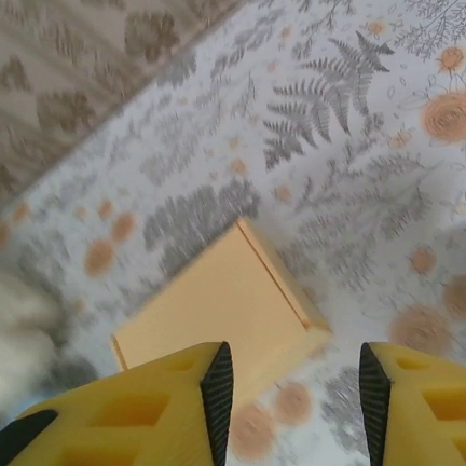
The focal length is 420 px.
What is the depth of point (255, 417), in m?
0.319
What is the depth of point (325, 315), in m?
0.324
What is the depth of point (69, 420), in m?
0.061
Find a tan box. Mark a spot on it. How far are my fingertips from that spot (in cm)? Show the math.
Where the fingertips would meet: at (295, 361), depth ≈ 9.4 cm
Tan box: at (236, 296), depth ≈ 31.1 cm
Ahead = object depth - fingertip depth = 31.1 - 9.4 = 21.7 cm
Right of the fingertips ≈ -3.9 cm
Down from the fingertips ≈ 3.1 cm
Straight-line distance = √(ahead² + right² + down²) = √(21.7² + (-3.9)² + 3.1²) = 22.3 cm
